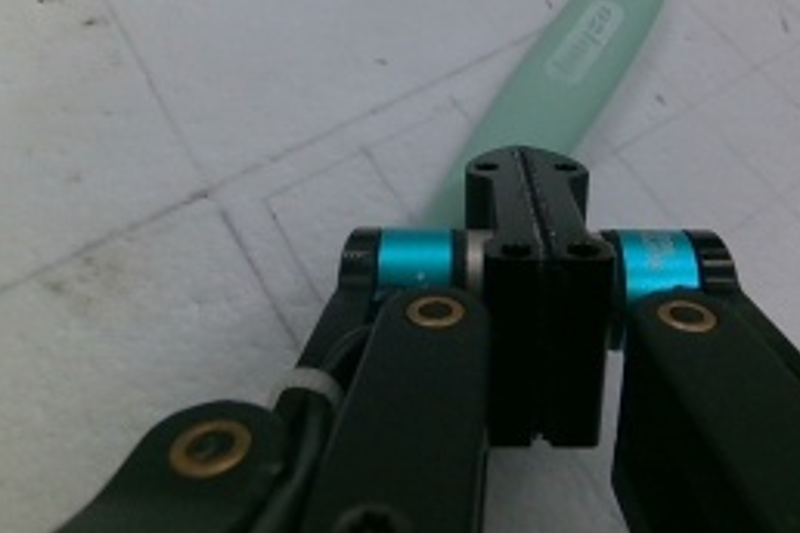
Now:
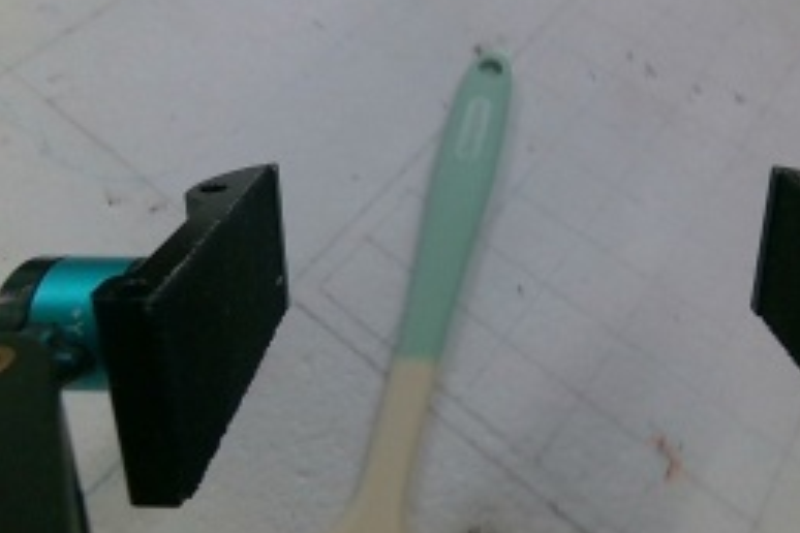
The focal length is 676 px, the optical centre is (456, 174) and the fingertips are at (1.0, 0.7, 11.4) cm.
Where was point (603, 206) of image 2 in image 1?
[752, 213]
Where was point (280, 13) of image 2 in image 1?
out of view
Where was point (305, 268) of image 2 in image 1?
[257, 164]
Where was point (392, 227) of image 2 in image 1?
[408, 147]
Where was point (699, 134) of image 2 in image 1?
out of view
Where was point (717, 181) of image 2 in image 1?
out of view
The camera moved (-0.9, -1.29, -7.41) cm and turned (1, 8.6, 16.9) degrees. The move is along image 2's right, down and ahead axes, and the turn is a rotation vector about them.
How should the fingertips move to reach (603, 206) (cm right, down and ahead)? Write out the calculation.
Same point in image 1: (752, 213)
Lens distortion: small
Without the rotation = (752, 213) rotated by (-1, -8.6, -16.9) degrees = (639, 154)
Disparity in y = 154 − 206 = -52 px
Pixels from centre = 154 − 174 = -20 px
Depth = (focal length × move down − pixels from centre × move ahead) ÷ disparity = (676 × (-1.29) − (-20) × (-7.41)) ÷ (-52) = (-872.04 − 148.2) ÷ (-52) = -1020.24 ÷ (-52) = 19.6 cm
Right of the camera = (x − centre x) × depth ÷ focal length = (603 − 456) × 19.6 ÷ 676 = 4.3 cm
Down from the camera = (y − centre y) × depth ÷ focal length = (206 − 174) × 19.6 ÷ 676 = 0.9 cm
Offset = (right, down, depth) − fingertips = (4.3, 0.9, 19.6) − (1.0, 0.7, 11.4) = (3.3, 0.2, 8.2) cm
Between the fingers? no
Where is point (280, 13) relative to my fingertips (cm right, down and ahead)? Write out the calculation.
Same point in image 1: out of view, so can't triangulate
Depth by eye ≈ 24.0 cm
Right of the camera = (x − centre x) × depth ÷ focal length = (280 − 456) × 24.0 ÷ 676 = -6.2 cm
Down from the camera = (y − centre y) × depth ÷ focal length = (13 − 174) × 24.0 ÷ 676 = -5.7 cm
Offset = (right, down, depth) − fingertips = (-6.2, -5.7, 24.0) − (1.0, 0.7, 11.4) = (-7.2, -6.4, 12.6) cm
Between the fingers? no
